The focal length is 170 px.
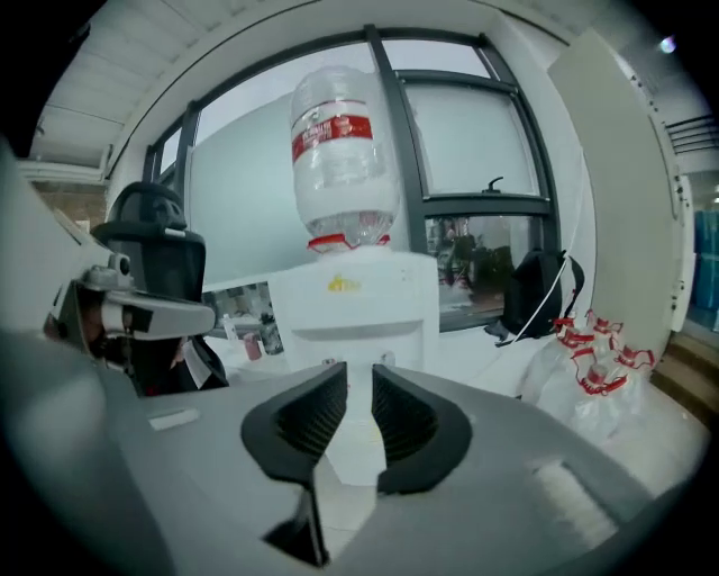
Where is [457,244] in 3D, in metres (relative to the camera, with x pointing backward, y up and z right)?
(-0.865, 0.225, 0.550)

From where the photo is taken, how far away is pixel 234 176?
861 mm

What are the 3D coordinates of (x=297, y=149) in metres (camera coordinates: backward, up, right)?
(-0.279, 0.275, -0.126)

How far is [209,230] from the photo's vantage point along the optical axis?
96.6 cm

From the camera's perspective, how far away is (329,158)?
0.848ft

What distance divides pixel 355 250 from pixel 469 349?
2.381ft

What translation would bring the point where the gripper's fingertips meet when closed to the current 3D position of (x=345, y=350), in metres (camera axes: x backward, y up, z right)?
(-0.213, -0.075, -0.021)

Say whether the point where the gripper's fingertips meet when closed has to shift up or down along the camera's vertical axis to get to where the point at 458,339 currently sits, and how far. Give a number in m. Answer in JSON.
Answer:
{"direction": "down", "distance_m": 0.224}

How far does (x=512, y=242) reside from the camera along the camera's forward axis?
2.699 ft

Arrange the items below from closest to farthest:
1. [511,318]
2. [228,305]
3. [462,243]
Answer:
[511,318], [462,243], [228,305]

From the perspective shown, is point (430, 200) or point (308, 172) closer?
point (308, 172)

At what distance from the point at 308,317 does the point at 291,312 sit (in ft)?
0.106

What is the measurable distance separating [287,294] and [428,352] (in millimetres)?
266

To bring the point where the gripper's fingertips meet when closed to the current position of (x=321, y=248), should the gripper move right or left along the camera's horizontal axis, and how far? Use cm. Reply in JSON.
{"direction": "left", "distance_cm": 6.8}

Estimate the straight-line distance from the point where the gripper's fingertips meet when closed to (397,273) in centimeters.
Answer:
17.1

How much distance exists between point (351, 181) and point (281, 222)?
0.780m

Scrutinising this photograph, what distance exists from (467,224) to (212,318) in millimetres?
1090

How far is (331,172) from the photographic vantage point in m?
0.266

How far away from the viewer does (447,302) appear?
94.3 centimetres

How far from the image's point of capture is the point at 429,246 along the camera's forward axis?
0.883 meters

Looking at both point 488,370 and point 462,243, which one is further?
point 462,243

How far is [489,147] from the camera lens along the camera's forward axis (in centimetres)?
64.9

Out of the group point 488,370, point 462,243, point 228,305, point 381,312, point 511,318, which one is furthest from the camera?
point 228,305

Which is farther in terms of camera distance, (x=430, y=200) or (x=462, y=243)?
(x=462, y=243)

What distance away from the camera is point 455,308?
3.095 feet

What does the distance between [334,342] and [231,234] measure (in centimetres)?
110.9

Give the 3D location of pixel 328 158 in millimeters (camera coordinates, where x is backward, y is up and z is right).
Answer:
(-258, 224, -55)
